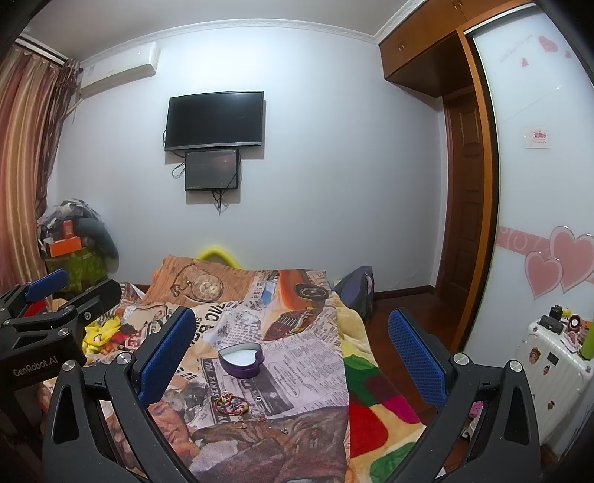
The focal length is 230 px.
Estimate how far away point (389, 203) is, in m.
1.794
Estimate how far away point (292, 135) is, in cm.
157.0
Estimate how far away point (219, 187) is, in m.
1.516
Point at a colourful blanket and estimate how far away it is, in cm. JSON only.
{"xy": [375, 405], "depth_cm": 32.0}
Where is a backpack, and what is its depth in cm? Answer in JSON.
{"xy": [356, 289], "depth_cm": 161.6}
